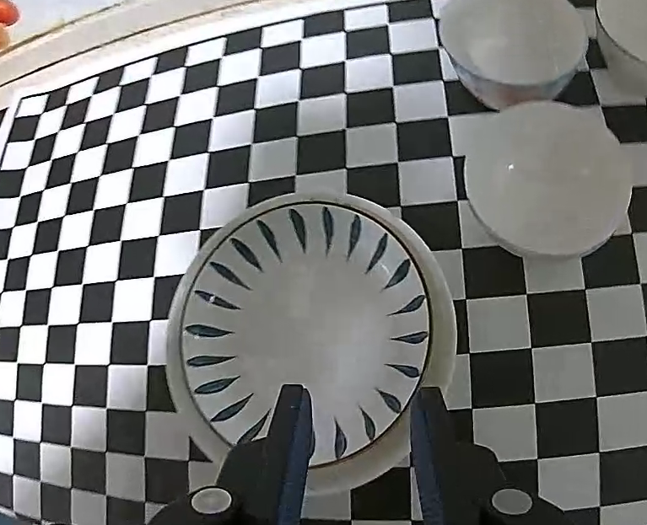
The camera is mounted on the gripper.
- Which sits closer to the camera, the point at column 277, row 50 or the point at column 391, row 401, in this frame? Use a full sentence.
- Between the point at column 277, row 50 and the point at column 391, row 401, the one more in the foreground is the point at column 391, row 401.
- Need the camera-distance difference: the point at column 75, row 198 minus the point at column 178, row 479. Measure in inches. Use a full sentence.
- With the point at column 178, row 479 set to zero depth, the point at column 75, row 198 sits at 5.0 inches.
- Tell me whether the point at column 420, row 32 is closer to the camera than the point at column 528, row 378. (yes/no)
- no
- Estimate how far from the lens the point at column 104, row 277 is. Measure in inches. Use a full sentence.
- As far as I can tell, the point at column 104, row 277 is 17.9 inches from the camera.
